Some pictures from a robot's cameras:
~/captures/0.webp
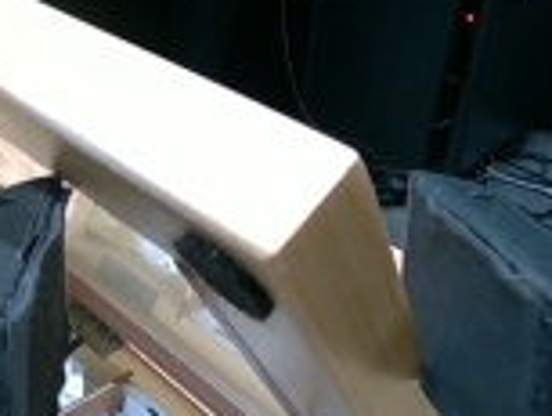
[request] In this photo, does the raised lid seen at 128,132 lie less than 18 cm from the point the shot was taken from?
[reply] Yes
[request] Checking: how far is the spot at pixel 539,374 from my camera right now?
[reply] 7.6 cm
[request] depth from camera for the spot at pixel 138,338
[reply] 30.6 cm
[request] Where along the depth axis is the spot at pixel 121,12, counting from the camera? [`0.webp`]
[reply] 132.8 cm
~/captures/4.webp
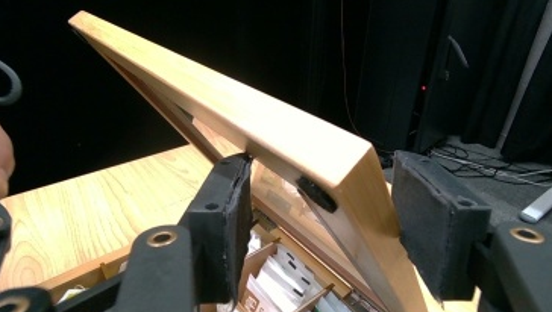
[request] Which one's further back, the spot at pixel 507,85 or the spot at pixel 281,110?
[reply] The spot at pixel 507,85
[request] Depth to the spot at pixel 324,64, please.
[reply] 150.1 cm
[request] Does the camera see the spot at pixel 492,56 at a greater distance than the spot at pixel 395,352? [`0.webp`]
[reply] Yes
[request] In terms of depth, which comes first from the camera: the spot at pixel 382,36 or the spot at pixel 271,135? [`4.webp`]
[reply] The spot at pixel 271,135
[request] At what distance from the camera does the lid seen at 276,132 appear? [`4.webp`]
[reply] 7.7 cm
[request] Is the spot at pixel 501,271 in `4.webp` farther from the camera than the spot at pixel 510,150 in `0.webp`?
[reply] No
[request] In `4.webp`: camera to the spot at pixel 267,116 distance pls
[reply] 8.1 cm
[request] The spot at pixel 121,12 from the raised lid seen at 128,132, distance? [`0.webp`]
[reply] 132.0 cm
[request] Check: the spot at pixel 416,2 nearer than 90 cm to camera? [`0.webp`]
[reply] No
